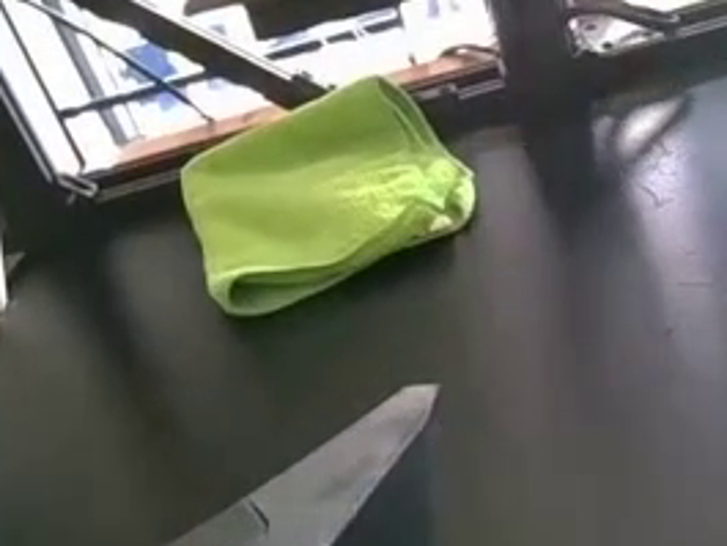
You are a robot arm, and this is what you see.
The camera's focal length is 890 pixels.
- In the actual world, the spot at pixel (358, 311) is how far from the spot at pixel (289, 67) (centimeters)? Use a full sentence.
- The segment joining the spot at pixel (358, 311) and the spot at pixel (289, 67) has a length of 25.1 cm.
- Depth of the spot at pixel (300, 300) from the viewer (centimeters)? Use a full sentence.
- The picture puts the spot at pixel (300, 300) at a depth of 46.3 cm.
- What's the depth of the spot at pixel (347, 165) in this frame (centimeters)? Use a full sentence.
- The spot at pixel (347, 165) has a depth from the camera of 53.7 cm.
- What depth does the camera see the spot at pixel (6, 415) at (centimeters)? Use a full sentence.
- The range from the camera to the spot at pixel (6, 415) is 45.9 cm.
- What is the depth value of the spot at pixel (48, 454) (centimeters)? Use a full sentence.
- The estimated depth of the spot at pixel (48, 454) from the camera is 41.7 cm.
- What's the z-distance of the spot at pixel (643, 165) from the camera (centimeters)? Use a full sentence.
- The spot at pixel (643, 165) has a depth from the camera of 47.0 cm.
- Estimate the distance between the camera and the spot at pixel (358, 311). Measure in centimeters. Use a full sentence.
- The distance from the camera to the spot at pixel (358, 311) is 43.3 cm.
